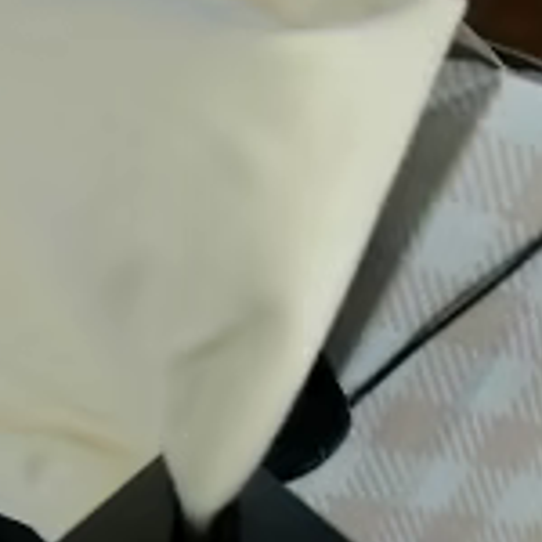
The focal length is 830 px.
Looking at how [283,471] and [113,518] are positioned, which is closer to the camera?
[113,518]

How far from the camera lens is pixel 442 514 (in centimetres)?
51.1

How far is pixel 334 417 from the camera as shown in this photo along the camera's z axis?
43.6 centimetres

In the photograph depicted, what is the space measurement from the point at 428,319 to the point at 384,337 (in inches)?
0.98

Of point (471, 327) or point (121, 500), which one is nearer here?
point (121, 500)

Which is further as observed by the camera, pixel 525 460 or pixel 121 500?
pixel 525 460

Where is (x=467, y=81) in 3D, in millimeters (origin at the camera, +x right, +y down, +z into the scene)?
(89, -87, 394)

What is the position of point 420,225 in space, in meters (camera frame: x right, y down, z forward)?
(0.073, -0.022, 0.418)

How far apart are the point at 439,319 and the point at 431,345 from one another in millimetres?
15

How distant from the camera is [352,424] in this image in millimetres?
456

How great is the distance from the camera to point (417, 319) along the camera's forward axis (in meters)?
0.44

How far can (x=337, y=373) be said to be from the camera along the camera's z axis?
0.44m

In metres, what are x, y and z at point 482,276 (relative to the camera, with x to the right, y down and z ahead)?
(0.109, 0.003, 0.443)

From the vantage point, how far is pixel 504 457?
0.51 m

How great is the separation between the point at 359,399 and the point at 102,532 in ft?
1.06

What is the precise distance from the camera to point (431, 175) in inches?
16.07

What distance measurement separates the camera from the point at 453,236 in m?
0.43

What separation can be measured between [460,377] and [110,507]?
348 mm

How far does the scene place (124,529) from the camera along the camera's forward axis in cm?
14.0

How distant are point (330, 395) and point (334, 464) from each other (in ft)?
0.18

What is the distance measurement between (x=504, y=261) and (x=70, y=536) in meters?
0.35
